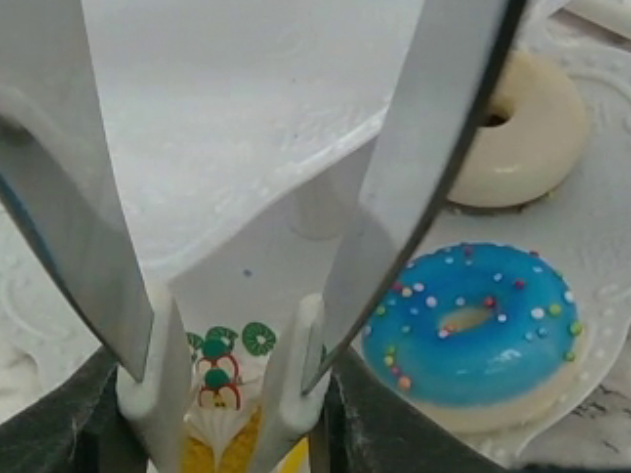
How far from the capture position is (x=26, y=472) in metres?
0.077

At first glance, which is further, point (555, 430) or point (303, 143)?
point (555, 430)

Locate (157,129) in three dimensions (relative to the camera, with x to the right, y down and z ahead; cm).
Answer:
(-3.3, -2.2, 15.9)

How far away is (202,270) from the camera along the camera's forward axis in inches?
11.89

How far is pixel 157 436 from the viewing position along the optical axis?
119 millimetres

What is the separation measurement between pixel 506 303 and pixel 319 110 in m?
0.104

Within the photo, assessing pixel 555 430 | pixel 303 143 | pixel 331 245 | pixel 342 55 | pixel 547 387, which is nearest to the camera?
pixel 303 143

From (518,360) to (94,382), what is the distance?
0.144 meters

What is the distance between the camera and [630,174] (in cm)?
29.3

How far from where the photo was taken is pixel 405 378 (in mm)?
226

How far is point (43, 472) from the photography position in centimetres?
7.7

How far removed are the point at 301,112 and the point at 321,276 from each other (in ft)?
0.463

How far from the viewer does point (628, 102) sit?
0.307 m

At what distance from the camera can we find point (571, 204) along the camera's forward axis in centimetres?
29.3

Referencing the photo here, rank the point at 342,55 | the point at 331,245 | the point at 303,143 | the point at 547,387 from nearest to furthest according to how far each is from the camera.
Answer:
the point at 303,143, the point at 342,55, the point at 547,387, the point at 331,245

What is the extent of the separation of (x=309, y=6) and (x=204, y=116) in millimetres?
41

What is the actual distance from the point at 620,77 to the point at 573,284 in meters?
0.093

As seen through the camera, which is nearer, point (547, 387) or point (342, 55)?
point (342, 55)

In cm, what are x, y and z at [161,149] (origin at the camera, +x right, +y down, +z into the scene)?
(-3.2, -1.8, 15.5)

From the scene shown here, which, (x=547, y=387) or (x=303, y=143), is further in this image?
(x=547, y=387)

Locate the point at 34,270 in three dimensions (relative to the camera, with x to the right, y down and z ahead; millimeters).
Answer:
(-119, 15, 318)

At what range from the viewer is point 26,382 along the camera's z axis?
29.2 centimetres

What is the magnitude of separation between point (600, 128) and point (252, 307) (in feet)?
0.503
